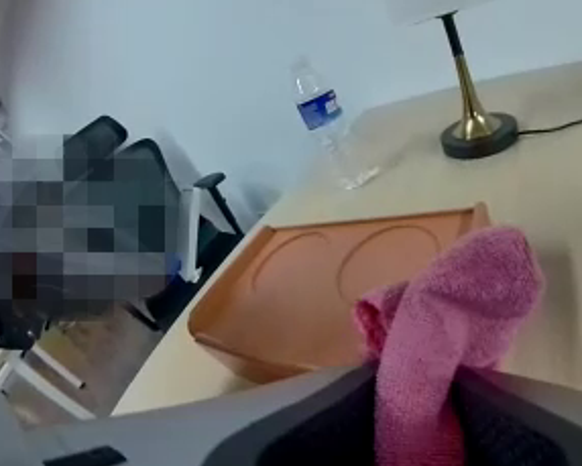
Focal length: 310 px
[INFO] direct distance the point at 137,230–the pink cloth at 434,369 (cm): 157.0
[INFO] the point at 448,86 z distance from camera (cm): 73.1
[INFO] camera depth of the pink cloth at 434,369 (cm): 8.2
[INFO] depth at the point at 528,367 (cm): 15.5
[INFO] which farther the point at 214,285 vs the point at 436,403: point at 214,285
